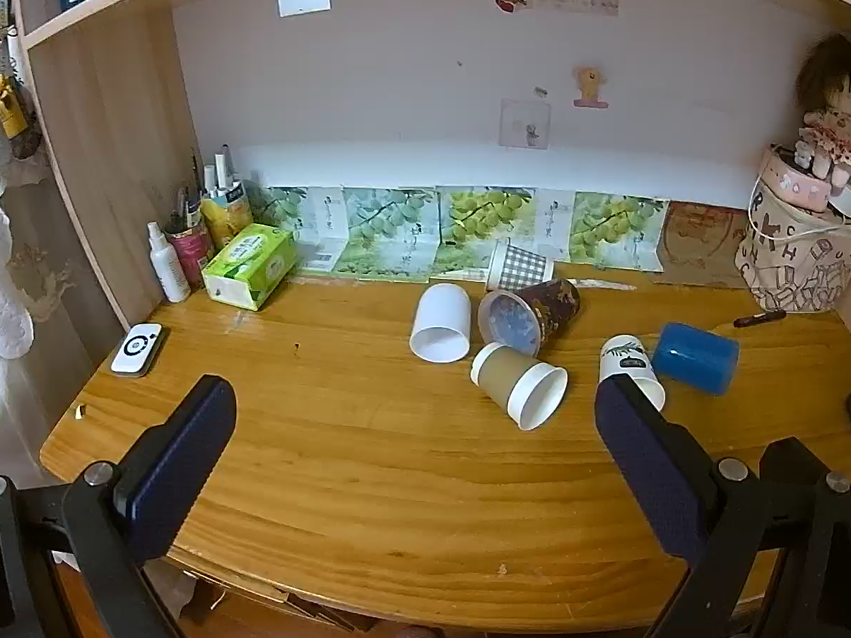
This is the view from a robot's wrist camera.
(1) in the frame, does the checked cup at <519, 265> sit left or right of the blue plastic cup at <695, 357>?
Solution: Left
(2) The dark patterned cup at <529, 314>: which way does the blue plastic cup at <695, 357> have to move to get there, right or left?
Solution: Left
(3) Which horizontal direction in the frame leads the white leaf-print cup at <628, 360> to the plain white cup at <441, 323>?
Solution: Left
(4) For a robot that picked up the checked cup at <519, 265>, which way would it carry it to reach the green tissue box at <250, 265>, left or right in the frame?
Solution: Left
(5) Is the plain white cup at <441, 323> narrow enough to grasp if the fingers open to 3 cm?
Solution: No
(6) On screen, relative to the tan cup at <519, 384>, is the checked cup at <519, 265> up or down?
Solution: Up
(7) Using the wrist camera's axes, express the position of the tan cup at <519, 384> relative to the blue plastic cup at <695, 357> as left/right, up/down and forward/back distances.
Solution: 21.9 cm to the left; 0.7 cm down; 1.4 cm back
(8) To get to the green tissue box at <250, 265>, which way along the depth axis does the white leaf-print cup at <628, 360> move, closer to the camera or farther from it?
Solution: Farther
